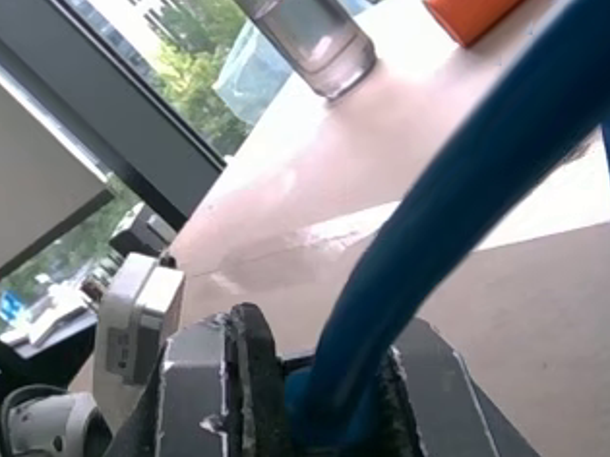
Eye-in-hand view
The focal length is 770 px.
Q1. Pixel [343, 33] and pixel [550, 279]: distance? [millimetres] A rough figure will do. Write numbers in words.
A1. four hundred twenty-nine millimetres

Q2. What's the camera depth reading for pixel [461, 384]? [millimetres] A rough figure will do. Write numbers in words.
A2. seventy-five millimetres

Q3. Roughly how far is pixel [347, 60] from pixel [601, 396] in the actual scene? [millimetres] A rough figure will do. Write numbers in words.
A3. four hundred eighty-four millimetres

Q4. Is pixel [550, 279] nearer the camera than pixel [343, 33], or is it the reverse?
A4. pixel [550, 279]

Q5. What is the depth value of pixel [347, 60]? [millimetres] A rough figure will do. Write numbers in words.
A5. six hundred seventy-eight millimetres

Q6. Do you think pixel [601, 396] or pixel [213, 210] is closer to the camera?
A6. pixel [601, 396]

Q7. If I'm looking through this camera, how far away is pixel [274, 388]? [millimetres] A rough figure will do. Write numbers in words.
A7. seventy-four millimetres

